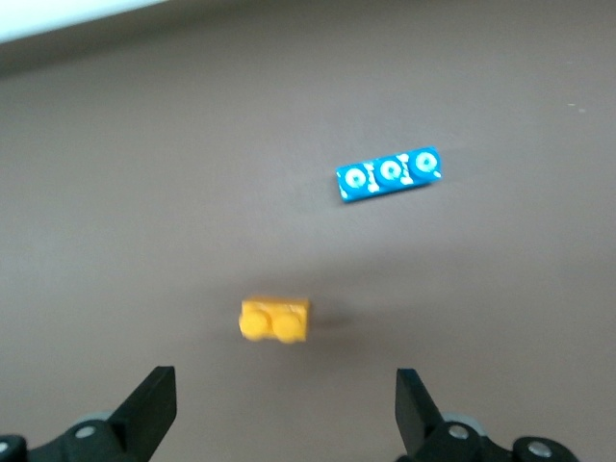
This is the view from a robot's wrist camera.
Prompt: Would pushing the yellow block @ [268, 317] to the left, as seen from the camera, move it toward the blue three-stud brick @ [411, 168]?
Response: no

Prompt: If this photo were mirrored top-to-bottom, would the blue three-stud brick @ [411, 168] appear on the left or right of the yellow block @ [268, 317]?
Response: right

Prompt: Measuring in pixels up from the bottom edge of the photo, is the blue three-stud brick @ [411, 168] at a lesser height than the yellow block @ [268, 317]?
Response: no

